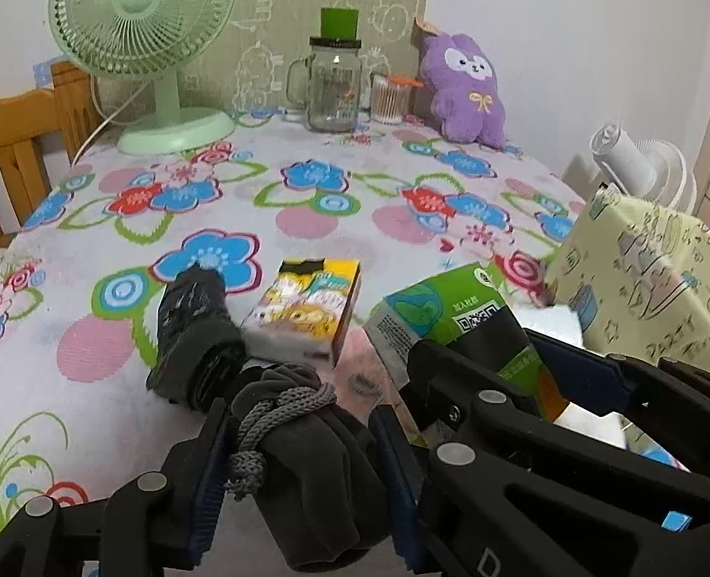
whats closer to the camera the yellow box at (306, 311) or the black roll at (196, 336)
Closer: the black roll
Of the two, the spot at pixel (174, 542) and the fan at (145, 28), which is closest to the camera?
It looks like the spot at pixel (174, 542) is nearer.
Using depth, how far is the yellow box at (306, 311) from the black roll at (196, 336) in centimetres?
It comes to 6.2 centimeters.
In this picture, how far from the camera is the spot at pixel (314, 255) in centimetres?
Looks like 29.5 centimeters.
How much distance separates the camera from the flowered table at (108, 405) in centimetres?
I'd estimate 17.2 centimeters.
Distance of the spot at pixel (453, 164) relative to the flowered table at (108, 405) in centimetres?
roughly 47.3 centimeters
Check if the spot at pixel (135, 191) is closer to camera than the spot at pixel (596, 407).
No.
How far apart, point to point, are the spot at pixel (135, 191) and the fan at (145, 28) in centimetres?
Somewhere around 18.8 centimeters.
